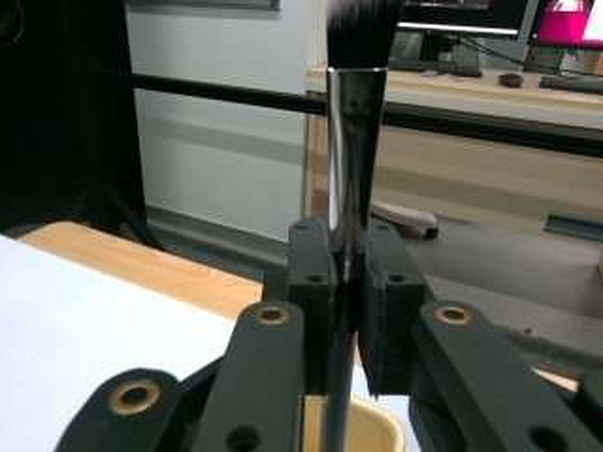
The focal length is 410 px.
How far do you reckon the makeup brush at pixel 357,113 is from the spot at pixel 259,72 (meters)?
Estimated: 1.41 meters.

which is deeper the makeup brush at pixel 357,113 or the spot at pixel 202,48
The more distant is the spot at pixel 202,48.

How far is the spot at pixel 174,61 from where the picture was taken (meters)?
Looks like 1.50 meters.

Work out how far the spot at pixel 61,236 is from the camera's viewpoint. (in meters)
Roughly 0.61 meters.

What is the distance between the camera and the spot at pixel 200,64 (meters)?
It's about 1.46 meters away.

